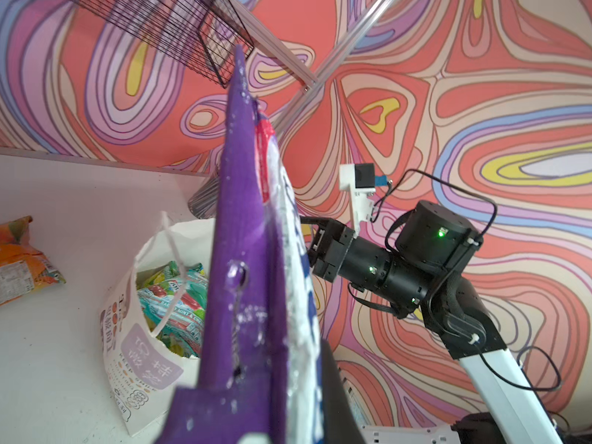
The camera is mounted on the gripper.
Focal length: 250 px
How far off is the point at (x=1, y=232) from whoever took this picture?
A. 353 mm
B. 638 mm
A. 353 mm
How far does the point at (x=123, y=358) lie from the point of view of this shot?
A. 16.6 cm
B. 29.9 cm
B. 29.9 cm
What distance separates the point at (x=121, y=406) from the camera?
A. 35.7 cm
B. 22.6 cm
A. 35.7 cm
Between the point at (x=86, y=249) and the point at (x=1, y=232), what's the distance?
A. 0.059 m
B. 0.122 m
B. 0.122 m
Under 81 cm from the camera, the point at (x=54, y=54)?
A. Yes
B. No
A. Yes
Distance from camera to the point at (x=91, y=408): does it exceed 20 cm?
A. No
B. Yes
B. Yes
